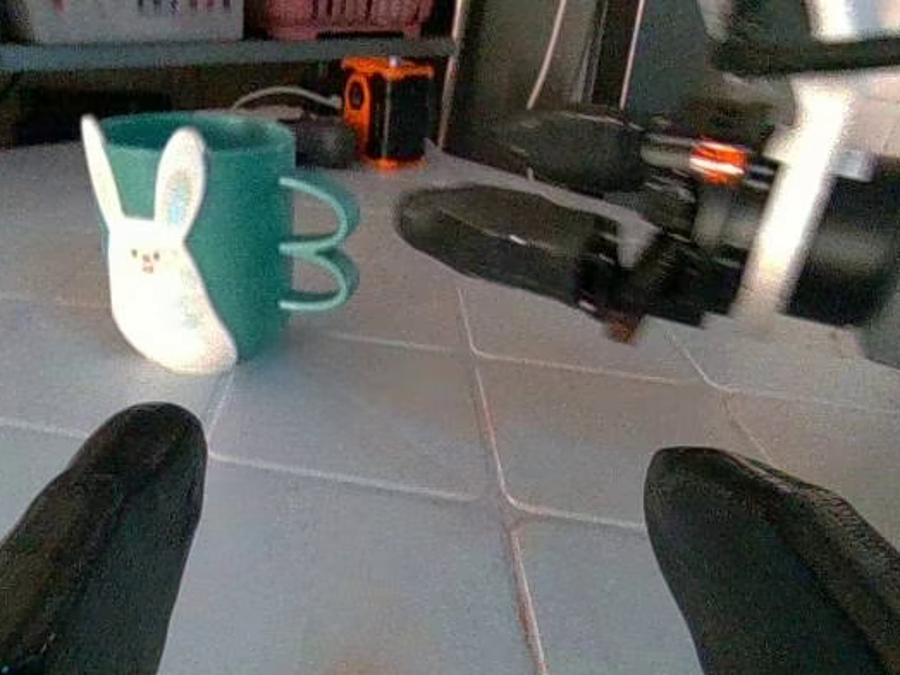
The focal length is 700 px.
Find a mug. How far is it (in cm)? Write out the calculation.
Position in the image: (195, 188)
Endpoints: (107, 251), (356, 208)
Size in pixels = √((356 − 107)² + (251 − 208)²) = 253 px
True size ≈ 9.5 cm
Distance from the camera = focal length × true size / size in pixels = 700 × 9.5 / 253 = 26.3 cm
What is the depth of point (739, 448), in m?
0.278
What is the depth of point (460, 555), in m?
0.217
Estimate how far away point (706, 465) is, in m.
0.089
